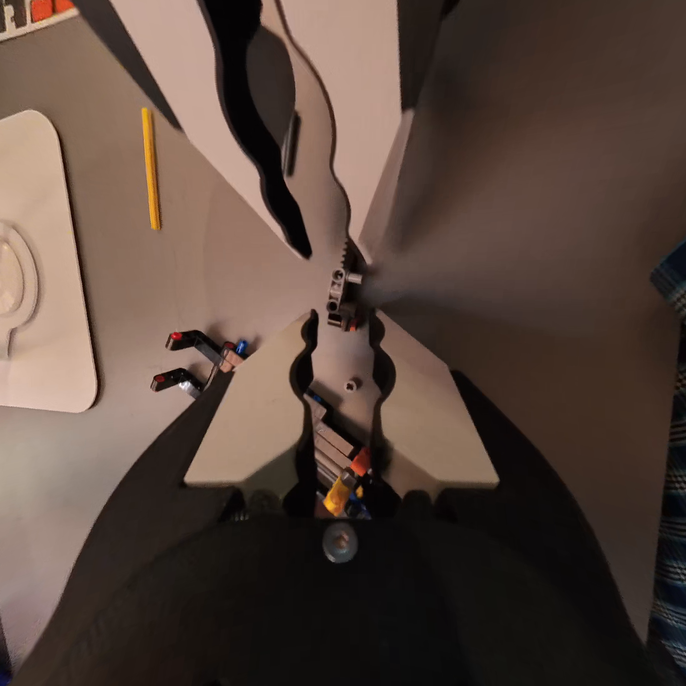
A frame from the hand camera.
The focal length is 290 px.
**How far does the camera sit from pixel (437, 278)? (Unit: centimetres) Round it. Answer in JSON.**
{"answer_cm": 15}

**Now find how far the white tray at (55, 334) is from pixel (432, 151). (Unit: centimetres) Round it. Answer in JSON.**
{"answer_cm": 30}

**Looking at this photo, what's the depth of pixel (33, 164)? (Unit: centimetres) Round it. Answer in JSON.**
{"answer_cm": 21}

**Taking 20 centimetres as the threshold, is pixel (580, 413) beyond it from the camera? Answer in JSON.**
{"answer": false}

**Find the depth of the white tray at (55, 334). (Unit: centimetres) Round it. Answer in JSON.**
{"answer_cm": 23}

